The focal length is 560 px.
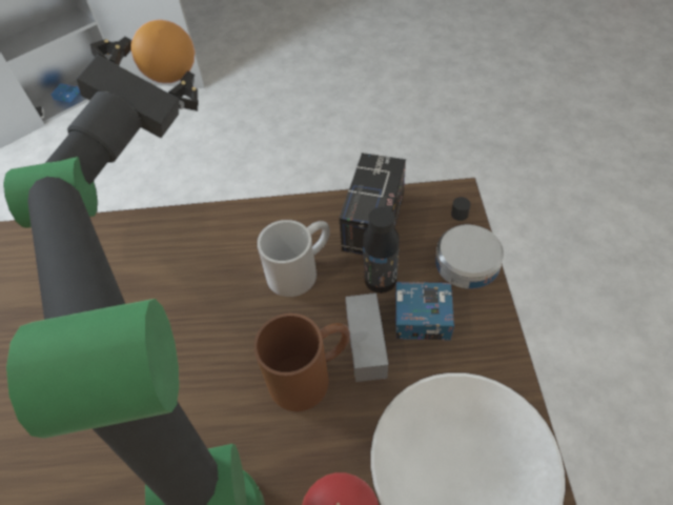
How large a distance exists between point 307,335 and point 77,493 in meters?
0.299

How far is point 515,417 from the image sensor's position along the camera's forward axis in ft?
1.939

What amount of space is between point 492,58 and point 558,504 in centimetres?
211.7

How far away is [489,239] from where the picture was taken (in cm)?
72.7

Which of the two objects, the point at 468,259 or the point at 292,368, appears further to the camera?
the point at 468,259

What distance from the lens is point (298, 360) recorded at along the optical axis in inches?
26.49

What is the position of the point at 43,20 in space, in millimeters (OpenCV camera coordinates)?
(-1123, -889, 2133)

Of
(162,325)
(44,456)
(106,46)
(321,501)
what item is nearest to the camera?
(162,325)

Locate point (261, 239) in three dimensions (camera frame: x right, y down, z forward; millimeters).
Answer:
(-94, -16, 698)

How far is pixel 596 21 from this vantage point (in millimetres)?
2427

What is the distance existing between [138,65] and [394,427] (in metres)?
0.532

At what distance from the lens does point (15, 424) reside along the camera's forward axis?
25.52 inches

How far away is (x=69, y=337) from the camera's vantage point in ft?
0.986

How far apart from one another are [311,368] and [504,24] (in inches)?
91.29

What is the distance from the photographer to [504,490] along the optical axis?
1.879 ft

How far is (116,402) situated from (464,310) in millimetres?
495

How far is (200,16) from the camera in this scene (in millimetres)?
2623

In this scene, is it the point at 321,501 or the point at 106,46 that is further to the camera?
the point at 106,46

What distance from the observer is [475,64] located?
2292 millimetres

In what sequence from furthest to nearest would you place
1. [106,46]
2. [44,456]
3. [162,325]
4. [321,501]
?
1. [106,46]
2. [44,456]
3. [321,501]
4. [162,325]

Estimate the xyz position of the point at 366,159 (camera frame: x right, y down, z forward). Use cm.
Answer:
(4.2, -12.9, 77.4)

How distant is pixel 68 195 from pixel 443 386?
0.433 meters
